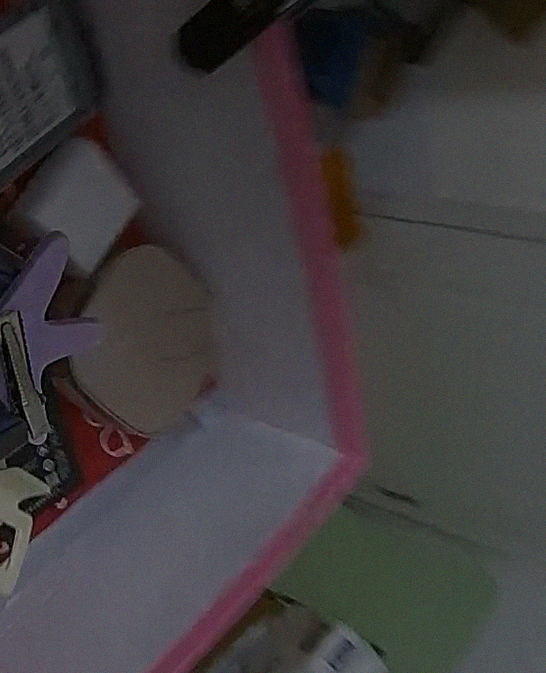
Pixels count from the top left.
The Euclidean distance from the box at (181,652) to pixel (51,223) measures 6.8 inches.
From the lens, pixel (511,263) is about 51.8 inches away.
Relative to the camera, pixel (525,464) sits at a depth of 59.2 inches.
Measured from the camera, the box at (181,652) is 10.0 inches away.
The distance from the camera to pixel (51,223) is 10.7 inches.
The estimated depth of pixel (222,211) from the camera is 12.1 inches.
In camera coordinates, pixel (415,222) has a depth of 55.1 inches.
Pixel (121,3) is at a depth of 10.4 inches.
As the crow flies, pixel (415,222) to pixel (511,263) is 8.2 inches.
